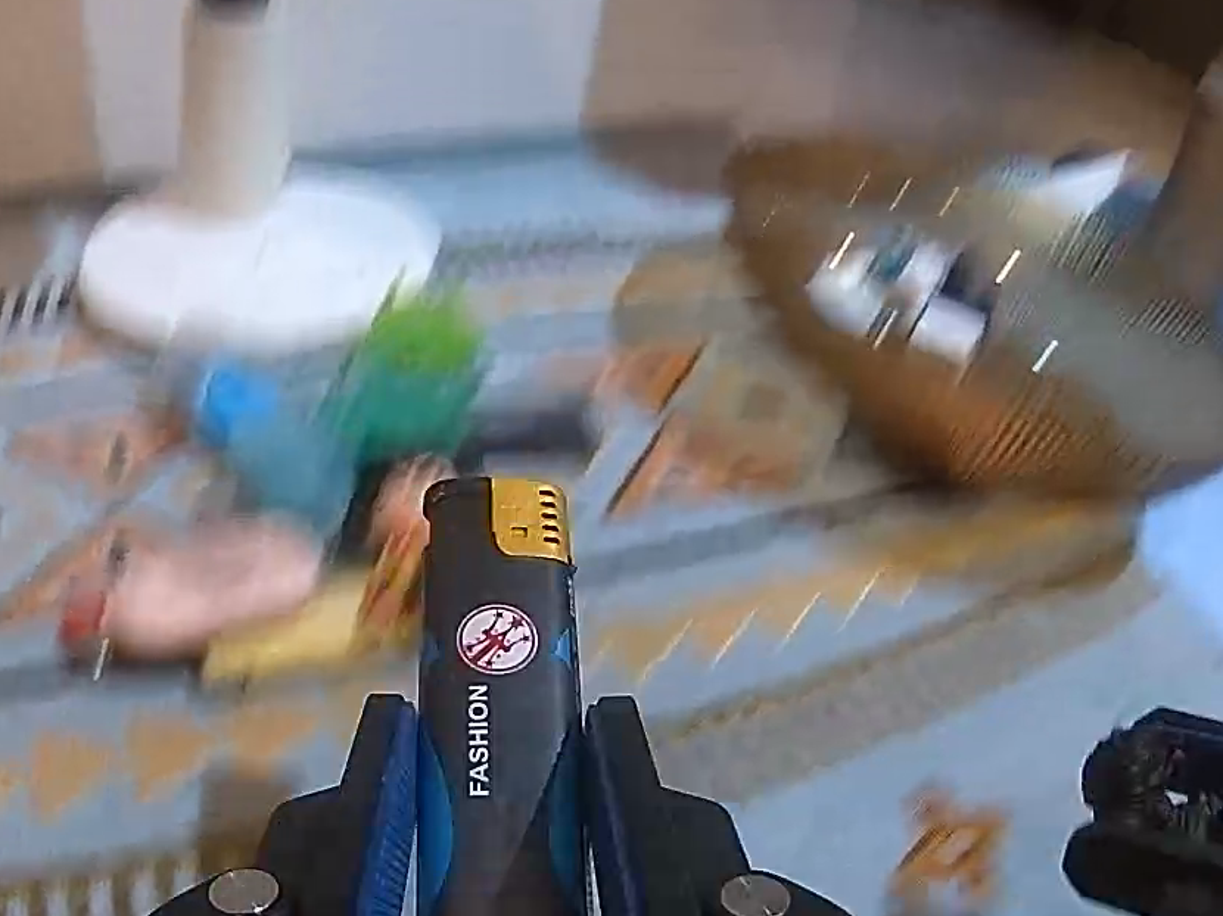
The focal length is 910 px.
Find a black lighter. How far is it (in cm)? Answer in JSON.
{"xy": [501, 731], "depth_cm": 11.9}
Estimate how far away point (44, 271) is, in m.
0.373
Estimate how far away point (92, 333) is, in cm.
34.1
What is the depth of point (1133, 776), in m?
0.149
